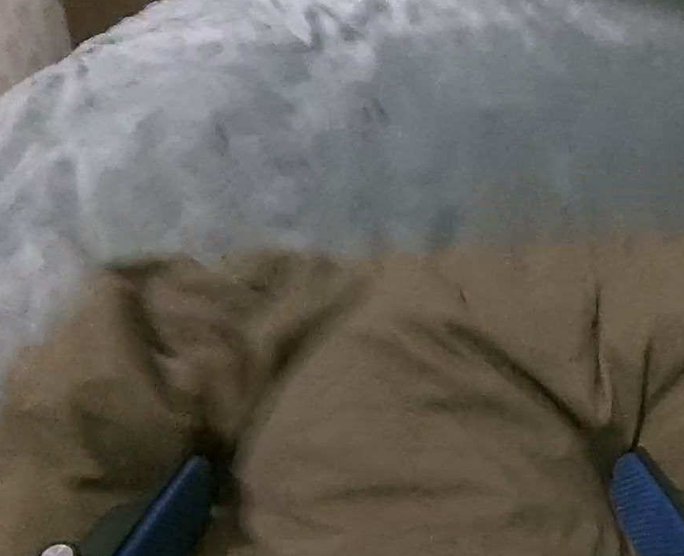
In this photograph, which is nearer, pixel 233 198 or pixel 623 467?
pixel 623 467

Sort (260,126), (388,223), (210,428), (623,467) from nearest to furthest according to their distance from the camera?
(623,467), (210,428), (388,223), (260,126)

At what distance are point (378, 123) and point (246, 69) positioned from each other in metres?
0.169

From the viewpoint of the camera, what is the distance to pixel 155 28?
0.642m

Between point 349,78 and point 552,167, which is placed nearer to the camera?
point 552,167

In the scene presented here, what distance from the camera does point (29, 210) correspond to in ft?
0.850

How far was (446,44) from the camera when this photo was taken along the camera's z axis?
1.611ft

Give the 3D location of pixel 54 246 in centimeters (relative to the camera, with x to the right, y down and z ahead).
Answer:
(-15.6, -2.0, 23.1)

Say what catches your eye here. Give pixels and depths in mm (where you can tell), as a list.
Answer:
- puffy brown jacket (410, 385)
- grey blanket (267, 116): 340 mm

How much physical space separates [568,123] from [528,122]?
0.115 ft

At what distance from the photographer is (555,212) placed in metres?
0.252

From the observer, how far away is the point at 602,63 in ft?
1.577

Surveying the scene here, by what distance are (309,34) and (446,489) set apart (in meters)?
0.547

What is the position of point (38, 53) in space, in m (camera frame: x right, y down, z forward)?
(-1.174, -0.861, 1.444)

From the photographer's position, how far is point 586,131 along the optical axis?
332mm

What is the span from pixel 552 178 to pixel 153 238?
23.2 centimetres

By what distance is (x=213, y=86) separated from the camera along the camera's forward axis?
1.263 ft

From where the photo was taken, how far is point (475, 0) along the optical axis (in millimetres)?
722
